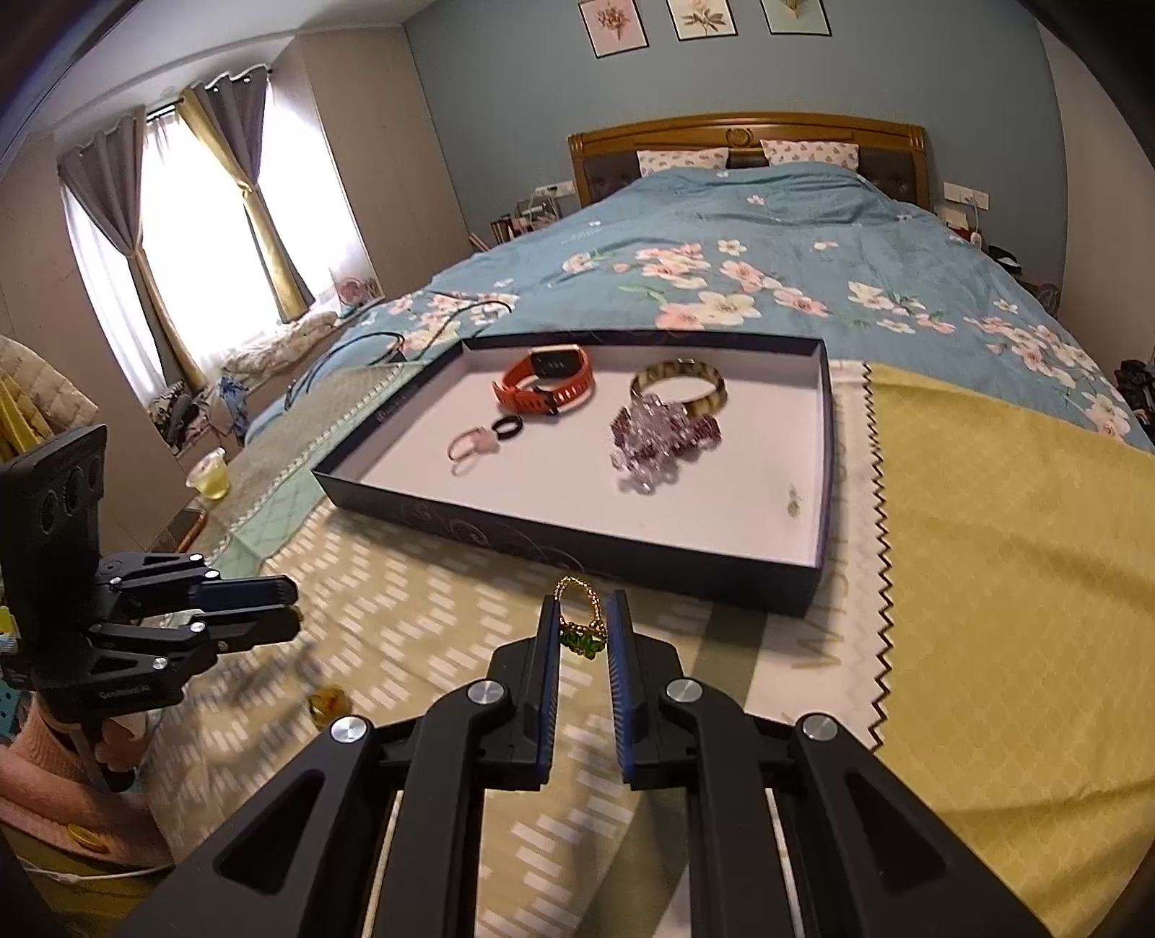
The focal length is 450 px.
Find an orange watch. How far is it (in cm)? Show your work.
Position in the image: (555, 363)
Edge pixels: (504, 407), (586, 353)
Apparent size = √((586 − 504)² + (407 − 353)²) = 98 px
True size ≈ 7.1 cm
Distance from the camera = focal length × true size / apparent size = 450 × 7.1 / 98 = 32.6 cm
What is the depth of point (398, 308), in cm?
103.3
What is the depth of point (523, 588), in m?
0.198
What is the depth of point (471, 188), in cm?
231.4
